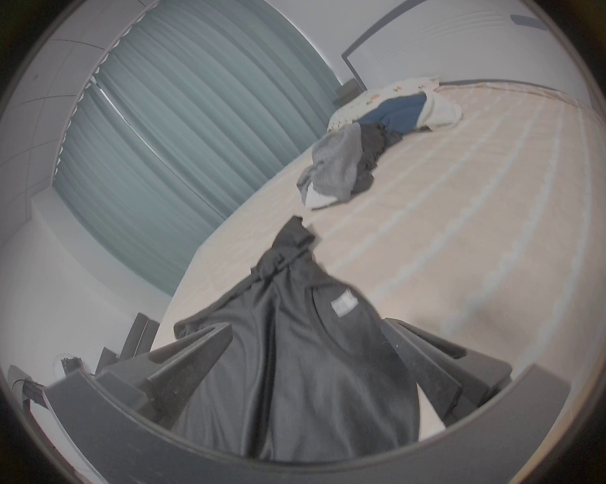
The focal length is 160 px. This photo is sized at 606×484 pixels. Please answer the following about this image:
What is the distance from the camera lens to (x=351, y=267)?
22.1 cm

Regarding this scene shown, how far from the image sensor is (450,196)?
0.583ft

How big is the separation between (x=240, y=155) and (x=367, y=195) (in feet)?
4.563

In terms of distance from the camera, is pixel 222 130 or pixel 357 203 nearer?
pixel 357 203

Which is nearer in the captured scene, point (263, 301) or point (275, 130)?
point (263, 301)

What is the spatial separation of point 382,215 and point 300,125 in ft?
4.705

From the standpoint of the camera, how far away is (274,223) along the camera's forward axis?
49.9cm

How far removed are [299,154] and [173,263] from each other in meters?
1.961

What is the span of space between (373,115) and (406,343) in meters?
0.516

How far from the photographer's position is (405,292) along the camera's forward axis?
0.502 feet

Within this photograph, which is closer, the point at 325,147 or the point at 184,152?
the point at 325,147

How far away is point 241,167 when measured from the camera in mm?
1365

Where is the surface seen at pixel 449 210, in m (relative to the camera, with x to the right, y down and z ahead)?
(0.195, -0.042, 0.169)

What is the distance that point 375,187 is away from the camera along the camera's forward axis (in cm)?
30.3

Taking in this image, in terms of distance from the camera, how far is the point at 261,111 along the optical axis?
1142mm

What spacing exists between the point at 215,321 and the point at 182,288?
2.283 ft

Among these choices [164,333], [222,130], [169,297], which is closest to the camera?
[164,333]

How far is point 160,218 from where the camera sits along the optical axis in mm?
1407

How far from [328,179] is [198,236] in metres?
1.775

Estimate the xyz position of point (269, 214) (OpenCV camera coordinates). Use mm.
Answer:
(-119, -101, 588)

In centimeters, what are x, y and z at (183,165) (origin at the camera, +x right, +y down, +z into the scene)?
(-110.0, -70.8, 121.9)

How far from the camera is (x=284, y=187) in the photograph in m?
0.724

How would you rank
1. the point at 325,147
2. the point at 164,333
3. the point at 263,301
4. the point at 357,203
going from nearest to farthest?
the point at 263,301 < the point at 357,203 < the point at 325,147 < the point at 164,333
